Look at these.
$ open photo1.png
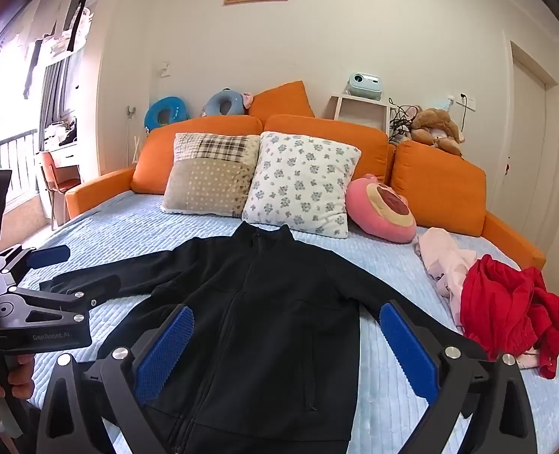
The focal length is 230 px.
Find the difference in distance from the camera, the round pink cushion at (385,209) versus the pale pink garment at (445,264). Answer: 11.3 inches
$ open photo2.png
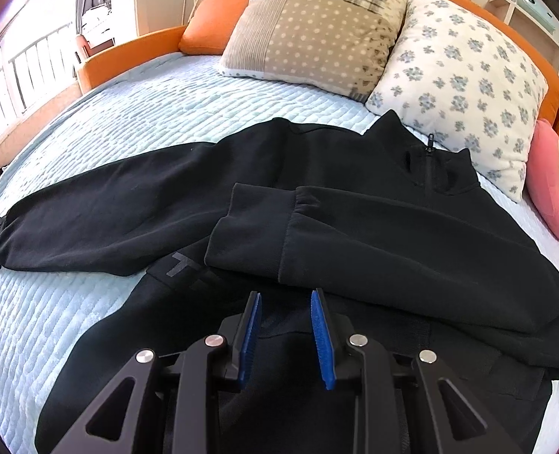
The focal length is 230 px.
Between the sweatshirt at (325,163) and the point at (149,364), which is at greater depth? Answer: the sweatshirt at (325,163)
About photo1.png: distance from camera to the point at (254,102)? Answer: 45.0 inches
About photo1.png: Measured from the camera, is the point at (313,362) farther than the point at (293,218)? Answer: no
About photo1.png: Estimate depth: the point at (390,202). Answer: 31.2 inches
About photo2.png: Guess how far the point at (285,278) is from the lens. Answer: 6.0 inches
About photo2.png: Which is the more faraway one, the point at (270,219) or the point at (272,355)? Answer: the point at (270,219)
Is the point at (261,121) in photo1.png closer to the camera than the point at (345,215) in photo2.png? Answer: no
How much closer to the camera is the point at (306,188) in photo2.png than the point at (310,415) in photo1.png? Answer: 1.5 inches
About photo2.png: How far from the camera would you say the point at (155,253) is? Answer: 6.8 inches
